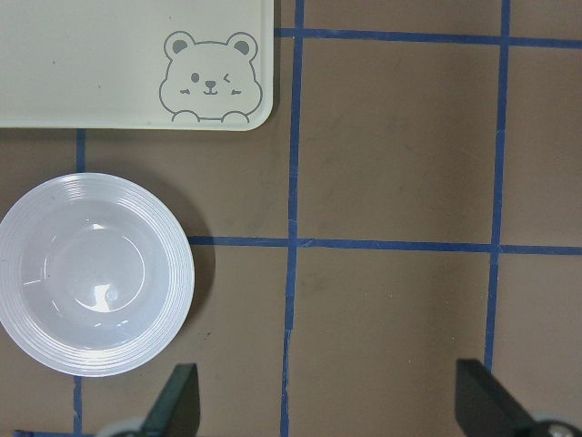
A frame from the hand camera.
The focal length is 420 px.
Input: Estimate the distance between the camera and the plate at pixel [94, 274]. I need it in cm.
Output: about 48.3 cm
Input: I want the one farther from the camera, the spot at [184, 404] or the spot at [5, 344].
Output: the spot at [5, 344]
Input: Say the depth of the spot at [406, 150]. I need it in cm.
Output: about 48.9 cm
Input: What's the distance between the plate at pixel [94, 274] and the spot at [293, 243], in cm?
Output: about 23.2 cm
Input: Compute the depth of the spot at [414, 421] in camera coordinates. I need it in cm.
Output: about 50.7 cm
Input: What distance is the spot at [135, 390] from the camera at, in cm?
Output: about 49.7 cm
